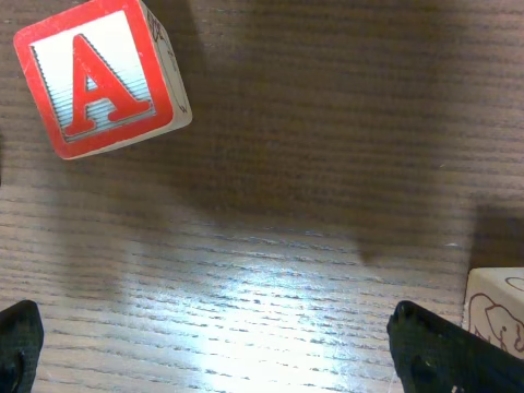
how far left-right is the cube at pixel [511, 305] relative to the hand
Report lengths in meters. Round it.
0.08 meters to the right
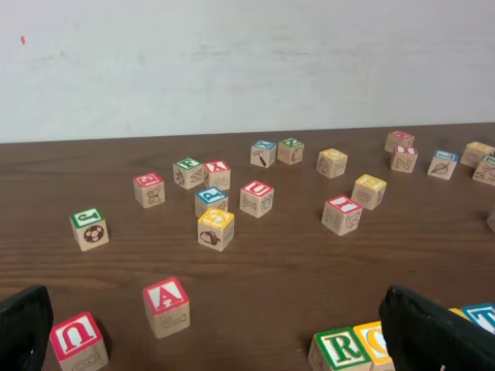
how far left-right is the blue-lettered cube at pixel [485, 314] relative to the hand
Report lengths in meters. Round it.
0.21 meters to the right
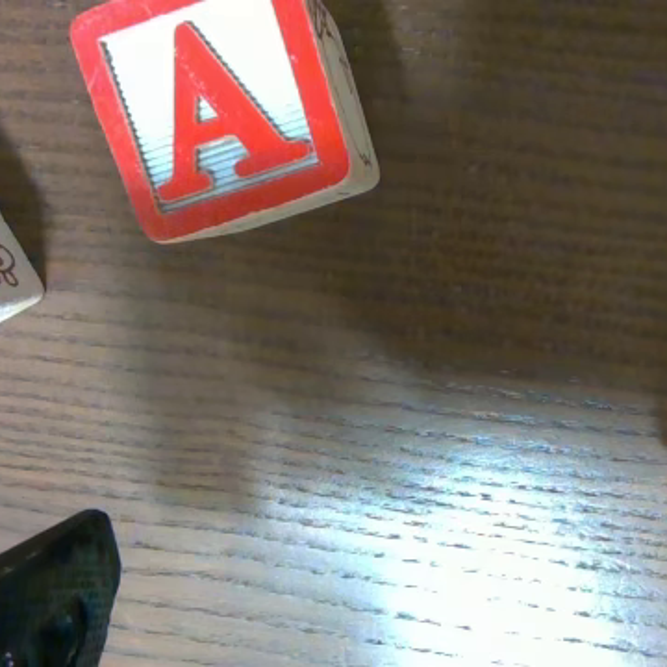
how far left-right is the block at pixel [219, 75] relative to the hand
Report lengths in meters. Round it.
0.02 meters to the left
